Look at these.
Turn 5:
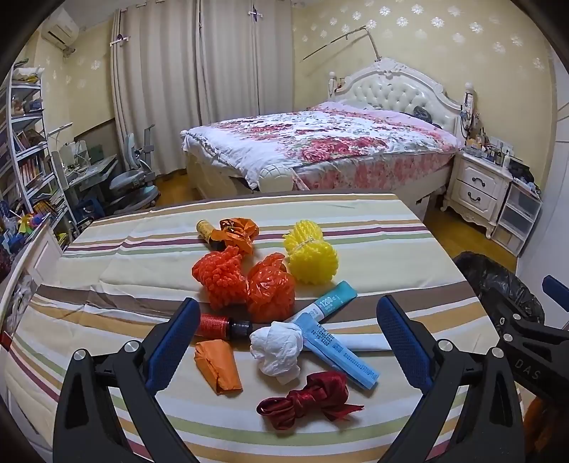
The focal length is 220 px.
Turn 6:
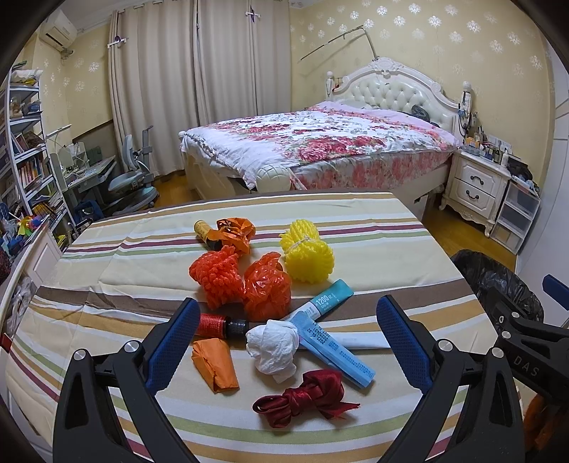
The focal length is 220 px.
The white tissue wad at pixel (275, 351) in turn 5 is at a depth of 14.7 cm.
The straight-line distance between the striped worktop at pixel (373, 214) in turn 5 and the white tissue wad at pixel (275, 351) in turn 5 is 28.7 cm.
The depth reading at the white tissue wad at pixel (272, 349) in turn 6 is 14.9 cm.
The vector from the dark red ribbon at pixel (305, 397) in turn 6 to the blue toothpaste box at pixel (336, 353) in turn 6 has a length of 4.6 cm.
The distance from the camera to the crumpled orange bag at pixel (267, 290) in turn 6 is 18.9 cm.
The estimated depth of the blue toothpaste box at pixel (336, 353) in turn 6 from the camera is 15.8 cm.
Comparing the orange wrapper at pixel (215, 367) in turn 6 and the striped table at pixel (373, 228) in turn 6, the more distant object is the striped table.
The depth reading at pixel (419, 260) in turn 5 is 25.6 cm.
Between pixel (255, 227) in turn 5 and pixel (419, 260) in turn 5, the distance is 22.3 cm.
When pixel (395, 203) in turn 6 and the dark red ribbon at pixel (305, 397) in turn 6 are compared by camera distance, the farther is pixel (395, 203) in turn 6.
